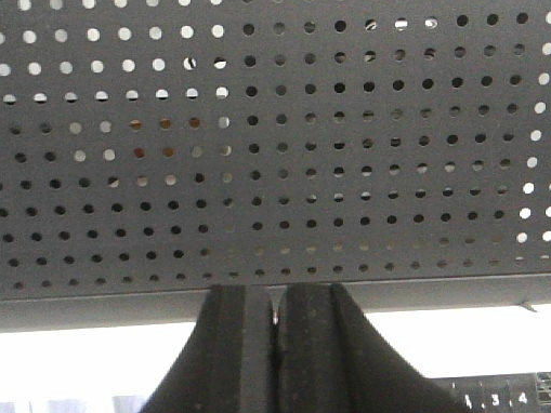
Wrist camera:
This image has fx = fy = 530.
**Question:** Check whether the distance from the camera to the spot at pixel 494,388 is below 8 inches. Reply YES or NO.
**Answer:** NO

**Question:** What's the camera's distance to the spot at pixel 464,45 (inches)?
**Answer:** around 11.1 inches

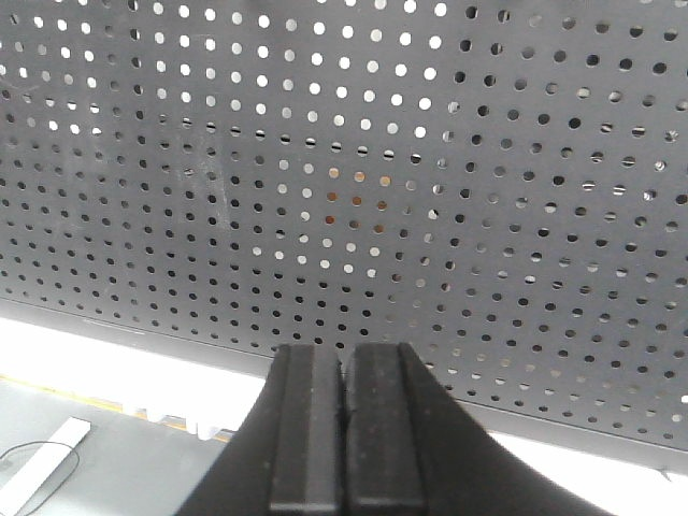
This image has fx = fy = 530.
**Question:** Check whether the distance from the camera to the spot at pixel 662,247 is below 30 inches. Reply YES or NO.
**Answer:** YES

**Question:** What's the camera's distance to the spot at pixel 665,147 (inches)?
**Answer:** around 11.0 inches

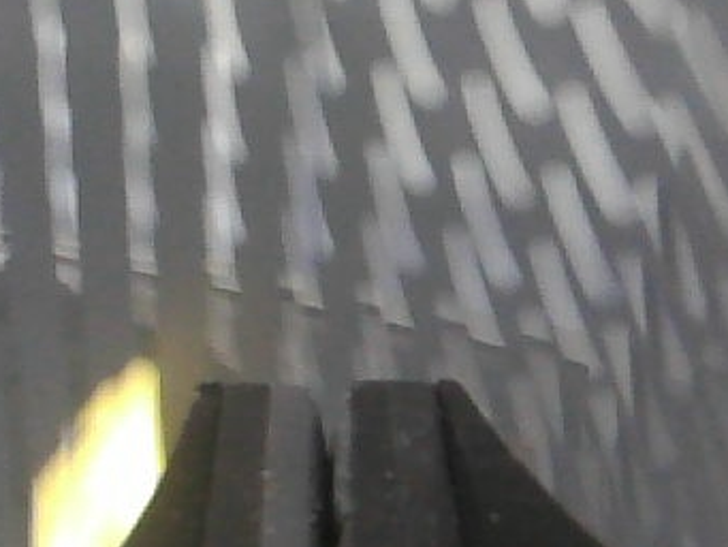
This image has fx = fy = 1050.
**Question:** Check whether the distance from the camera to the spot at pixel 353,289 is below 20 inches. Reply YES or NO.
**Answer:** YES

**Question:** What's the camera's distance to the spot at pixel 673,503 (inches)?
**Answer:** around 9.2 inches

